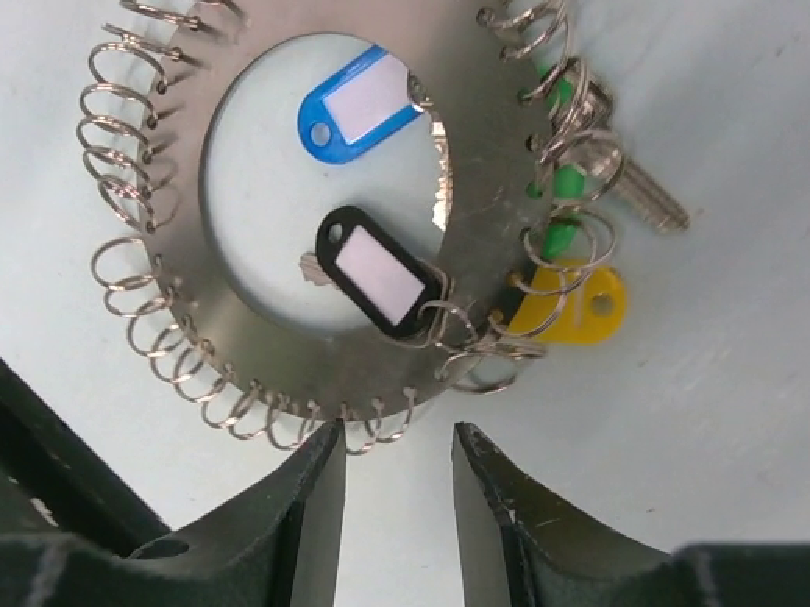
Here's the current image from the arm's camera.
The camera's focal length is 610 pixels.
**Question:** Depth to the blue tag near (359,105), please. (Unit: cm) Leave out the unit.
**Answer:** 17.5

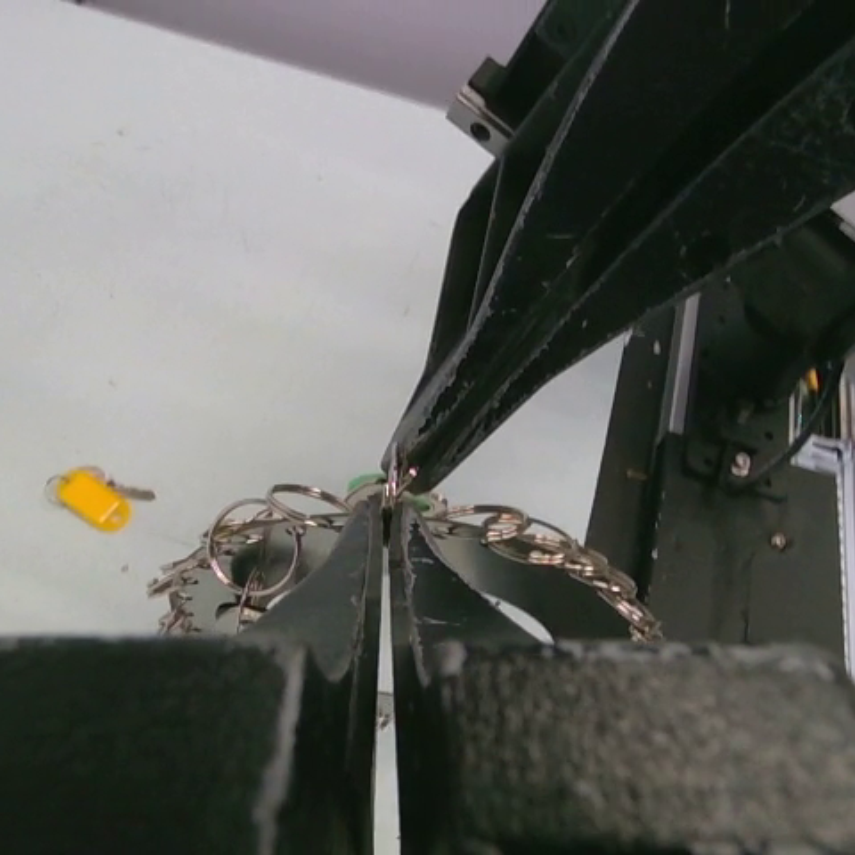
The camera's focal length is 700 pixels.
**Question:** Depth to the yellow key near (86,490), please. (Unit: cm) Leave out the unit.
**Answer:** 40.8

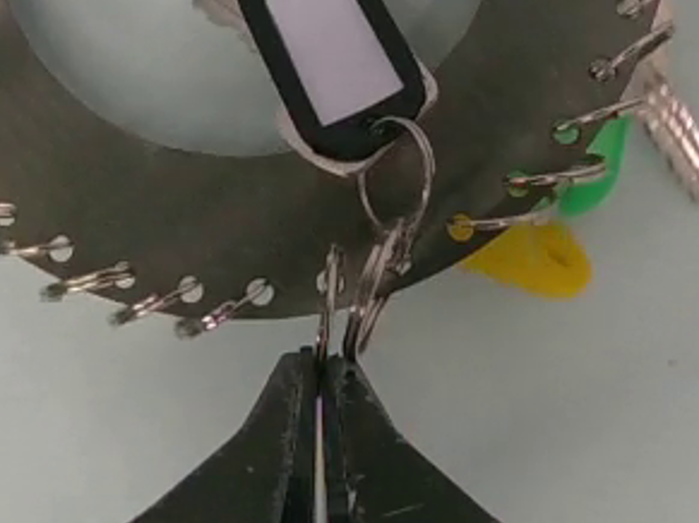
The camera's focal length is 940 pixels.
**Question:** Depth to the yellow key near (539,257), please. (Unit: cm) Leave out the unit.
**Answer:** 17.7

